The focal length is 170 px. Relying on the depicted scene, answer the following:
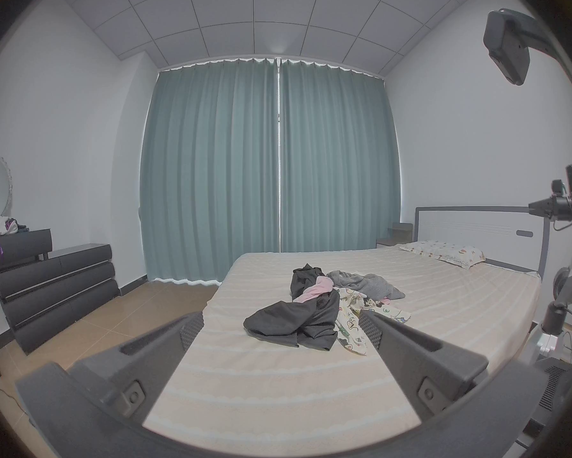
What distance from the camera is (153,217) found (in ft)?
5.26

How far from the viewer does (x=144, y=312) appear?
1.01 m

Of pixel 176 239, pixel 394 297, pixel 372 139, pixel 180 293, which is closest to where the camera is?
pixel 394 297

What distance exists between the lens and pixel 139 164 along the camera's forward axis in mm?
1493

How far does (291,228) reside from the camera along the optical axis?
1.80 meters

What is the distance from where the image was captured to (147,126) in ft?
4.83

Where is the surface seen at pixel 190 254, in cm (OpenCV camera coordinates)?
(-109.0, 28.9, 170.0)

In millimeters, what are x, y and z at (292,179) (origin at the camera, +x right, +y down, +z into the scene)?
(71, -539, 1761)

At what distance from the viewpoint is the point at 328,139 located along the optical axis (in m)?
1.77

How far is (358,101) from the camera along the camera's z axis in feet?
5.86

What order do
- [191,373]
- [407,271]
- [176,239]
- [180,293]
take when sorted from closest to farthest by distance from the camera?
[191,373] < [407,271] < [180,293] < [176,239]

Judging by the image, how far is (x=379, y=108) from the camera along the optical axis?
183.2cm

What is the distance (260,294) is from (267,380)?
0.43m

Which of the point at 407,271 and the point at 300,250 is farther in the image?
the point at 300,250

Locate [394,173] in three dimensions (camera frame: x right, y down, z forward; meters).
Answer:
(1.455, -0.747, 1.931)

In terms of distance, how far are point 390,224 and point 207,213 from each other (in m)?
2.26

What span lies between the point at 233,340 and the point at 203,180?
1689 mm

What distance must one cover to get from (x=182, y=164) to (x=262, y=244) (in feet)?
4.23

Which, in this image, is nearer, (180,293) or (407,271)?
(407,271)

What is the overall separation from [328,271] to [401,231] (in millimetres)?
1498

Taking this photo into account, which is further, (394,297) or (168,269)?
(168,269)

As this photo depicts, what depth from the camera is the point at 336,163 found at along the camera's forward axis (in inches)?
71.27

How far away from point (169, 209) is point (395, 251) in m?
2.42
